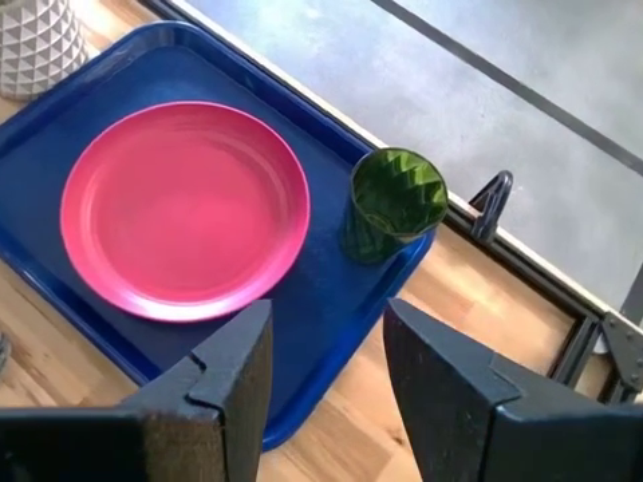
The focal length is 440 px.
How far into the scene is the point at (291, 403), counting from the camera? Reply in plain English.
Along the camera's viewing axis, the point at (291, 403) is 41.6 centimetres out.

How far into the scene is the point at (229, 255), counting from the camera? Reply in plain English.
Along the camera's viewing axis, the point at (229, 255) is 45.5 centimetres out.

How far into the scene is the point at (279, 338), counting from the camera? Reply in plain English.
Along the camera's viewing axis, the point at (279, 338) is 44.3 centimetres out.

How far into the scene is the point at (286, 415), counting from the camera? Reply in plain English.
Along the camera's viewing axis, the point at (286, 415) is 40.7 centimetres out.

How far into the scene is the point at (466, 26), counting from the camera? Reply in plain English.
Along the camera's viewing axis, the point at (466, 26) is 193.5 centimetres out.

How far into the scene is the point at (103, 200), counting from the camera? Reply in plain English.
Along the camera's viewing axis, the point at (103, 200) is 44.1 centimetres out.

